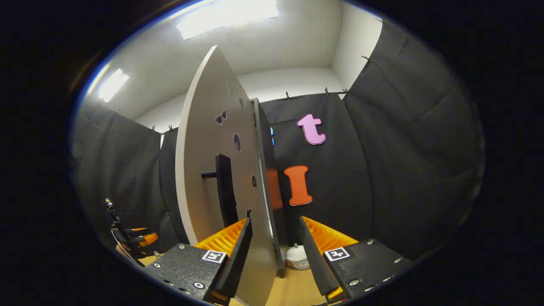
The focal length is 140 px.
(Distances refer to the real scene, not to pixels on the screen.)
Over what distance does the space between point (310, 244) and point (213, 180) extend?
16.1cm

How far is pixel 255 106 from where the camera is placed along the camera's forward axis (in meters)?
0.62

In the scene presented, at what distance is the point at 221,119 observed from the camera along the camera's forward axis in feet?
0.85

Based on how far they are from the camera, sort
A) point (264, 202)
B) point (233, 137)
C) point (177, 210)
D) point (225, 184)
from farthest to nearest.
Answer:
point (177, 210)
point (264, 202)
point (233, 137)
point (225, 184)

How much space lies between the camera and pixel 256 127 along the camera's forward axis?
1.956ft

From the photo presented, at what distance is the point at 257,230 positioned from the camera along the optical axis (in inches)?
13.55

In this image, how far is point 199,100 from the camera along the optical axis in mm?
176

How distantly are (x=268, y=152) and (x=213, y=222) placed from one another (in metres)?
0.52

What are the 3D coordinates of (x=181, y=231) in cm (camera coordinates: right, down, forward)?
(-69.2, 64.1, 70.5)

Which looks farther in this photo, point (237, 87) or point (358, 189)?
point (358, 189)

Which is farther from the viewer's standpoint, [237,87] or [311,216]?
[311,216]

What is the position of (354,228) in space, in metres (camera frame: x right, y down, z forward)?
(0.611, 0.615, 0.759)

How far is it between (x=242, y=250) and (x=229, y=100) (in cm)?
36.3

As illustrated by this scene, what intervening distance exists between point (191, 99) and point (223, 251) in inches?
8.34

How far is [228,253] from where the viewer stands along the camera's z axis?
76mm

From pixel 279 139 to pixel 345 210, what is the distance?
30.86 inches

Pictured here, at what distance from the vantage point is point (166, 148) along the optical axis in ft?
2.81

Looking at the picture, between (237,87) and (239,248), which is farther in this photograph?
(237,87)

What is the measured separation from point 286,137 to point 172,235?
1269mm

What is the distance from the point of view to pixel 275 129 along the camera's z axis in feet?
3.52

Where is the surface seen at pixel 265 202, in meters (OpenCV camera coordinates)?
(-0.027, 0.199, 0.494)

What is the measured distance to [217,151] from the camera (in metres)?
0.23

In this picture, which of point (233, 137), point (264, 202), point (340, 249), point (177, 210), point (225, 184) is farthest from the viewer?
point (177, 210)
